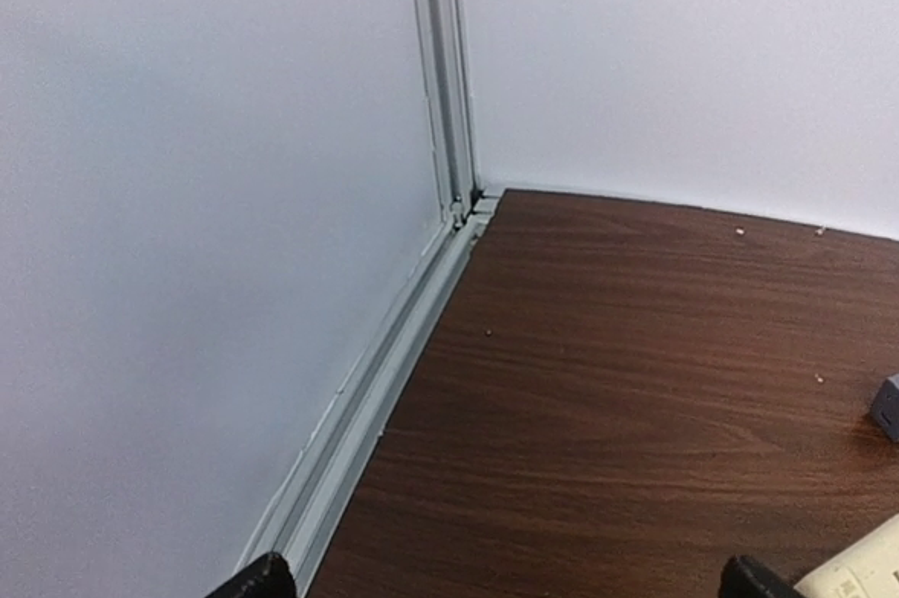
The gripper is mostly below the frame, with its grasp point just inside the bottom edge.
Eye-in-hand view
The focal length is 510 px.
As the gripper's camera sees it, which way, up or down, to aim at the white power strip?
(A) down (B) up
A
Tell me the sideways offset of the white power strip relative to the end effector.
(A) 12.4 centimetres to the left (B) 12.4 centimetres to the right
B
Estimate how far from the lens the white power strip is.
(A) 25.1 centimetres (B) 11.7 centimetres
B
